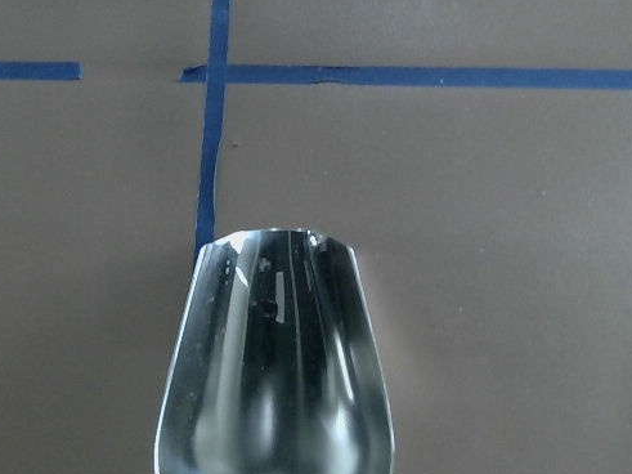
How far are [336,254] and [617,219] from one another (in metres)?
0.136

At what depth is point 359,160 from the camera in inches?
11.78

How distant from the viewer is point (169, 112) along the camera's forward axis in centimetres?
30.6

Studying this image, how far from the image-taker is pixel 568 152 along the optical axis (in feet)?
0.974

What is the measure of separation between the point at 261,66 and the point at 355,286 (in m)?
0.122

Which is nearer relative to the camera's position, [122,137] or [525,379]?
[525,379]

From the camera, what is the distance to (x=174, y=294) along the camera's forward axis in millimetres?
294

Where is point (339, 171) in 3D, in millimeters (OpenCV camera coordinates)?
(11, -32, 299)

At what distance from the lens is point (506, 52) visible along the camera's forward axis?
0.304m

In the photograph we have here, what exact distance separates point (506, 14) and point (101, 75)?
0.689 feet

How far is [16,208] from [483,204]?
0.776ft

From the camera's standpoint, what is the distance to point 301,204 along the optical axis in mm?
297

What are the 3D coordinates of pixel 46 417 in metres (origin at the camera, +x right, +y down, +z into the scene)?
(-0.133, 0.090, 0.288)

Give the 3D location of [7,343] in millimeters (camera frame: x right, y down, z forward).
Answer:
(-156, 54, 293)

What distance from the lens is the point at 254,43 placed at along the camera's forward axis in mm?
309

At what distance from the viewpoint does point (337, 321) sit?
11.17 inches

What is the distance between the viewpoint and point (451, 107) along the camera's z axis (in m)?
0.301

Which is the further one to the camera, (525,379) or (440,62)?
(440,62)

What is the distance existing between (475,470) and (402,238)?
0.114 metres

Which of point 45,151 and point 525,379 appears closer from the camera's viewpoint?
point 525,379

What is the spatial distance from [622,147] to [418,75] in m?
0.104
